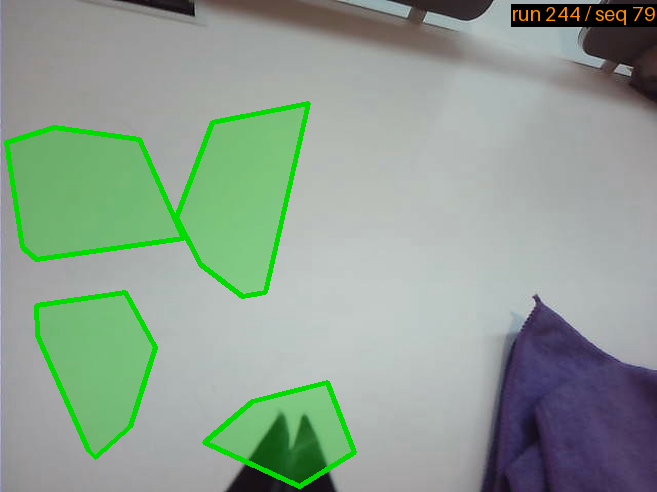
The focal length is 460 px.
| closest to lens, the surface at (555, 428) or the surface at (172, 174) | The surface at (555, 428). |
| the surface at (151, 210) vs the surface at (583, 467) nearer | The surface at (583, 467). |
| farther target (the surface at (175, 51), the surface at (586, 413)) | The surface at (175, 51). |
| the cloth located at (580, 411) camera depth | 10.2 inches. |
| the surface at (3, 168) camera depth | 11.1 inches. |
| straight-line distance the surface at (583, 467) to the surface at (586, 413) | 1.4 inches. |
